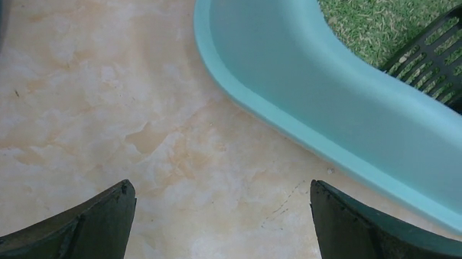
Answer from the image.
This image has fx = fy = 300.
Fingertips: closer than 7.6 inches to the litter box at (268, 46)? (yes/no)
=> yes
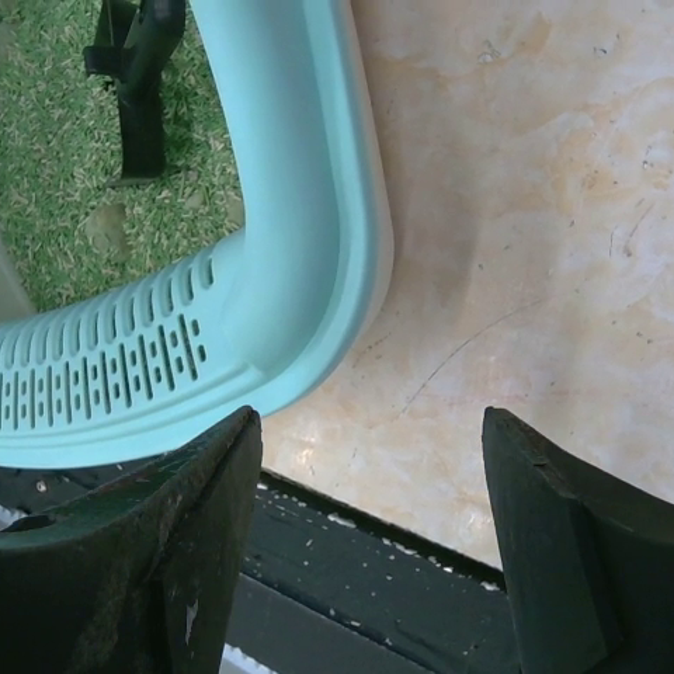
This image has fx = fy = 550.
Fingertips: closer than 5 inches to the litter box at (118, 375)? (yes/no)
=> no
